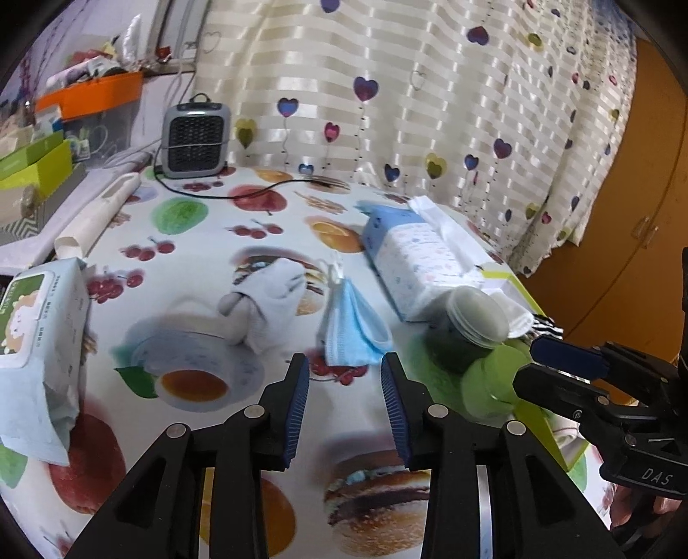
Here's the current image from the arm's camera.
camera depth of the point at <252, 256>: 27.4 centimetres
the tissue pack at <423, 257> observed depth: 24.6 centimetres
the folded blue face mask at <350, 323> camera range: 21.3 centimetres
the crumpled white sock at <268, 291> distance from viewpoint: 17.9 centimetres
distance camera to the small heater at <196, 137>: 32.4 centimetres
